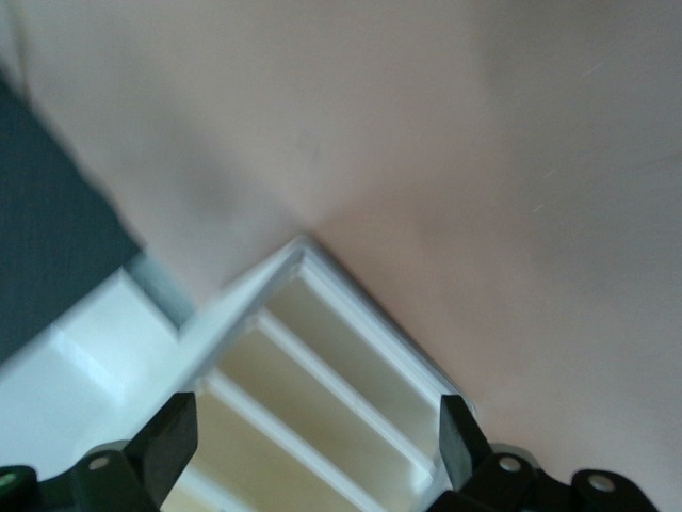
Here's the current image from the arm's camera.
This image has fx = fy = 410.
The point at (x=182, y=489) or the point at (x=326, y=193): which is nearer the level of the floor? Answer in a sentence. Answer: It's the point at (x=326, y=193).
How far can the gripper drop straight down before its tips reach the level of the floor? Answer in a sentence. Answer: The tips are 177 millimetres up.
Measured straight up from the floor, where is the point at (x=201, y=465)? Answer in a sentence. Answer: It's 215 millimetres up.
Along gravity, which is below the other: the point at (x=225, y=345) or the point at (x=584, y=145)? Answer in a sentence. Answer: It's the point at (x=584, y=145).
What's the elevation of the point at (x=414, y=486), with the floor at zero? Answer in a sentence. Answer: It's 110 millimetres up.
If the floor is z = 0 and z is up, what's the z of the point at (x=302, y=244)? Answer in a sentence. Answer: Its height is 18 millimetres.
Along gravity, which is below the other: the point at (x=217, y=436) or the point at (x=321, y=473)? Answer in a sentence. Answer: The point at (x=321, y=473) is lower.
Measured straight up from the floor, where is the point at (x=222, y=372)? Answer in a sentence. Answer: It's 154 millimetres up.
